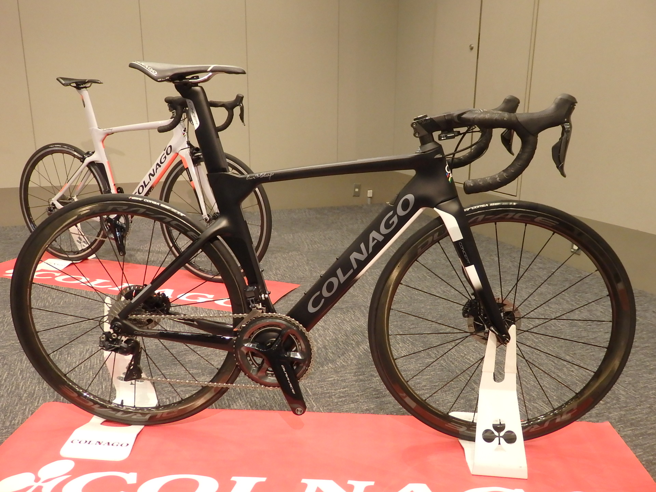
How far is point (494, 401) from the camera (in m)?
1.298
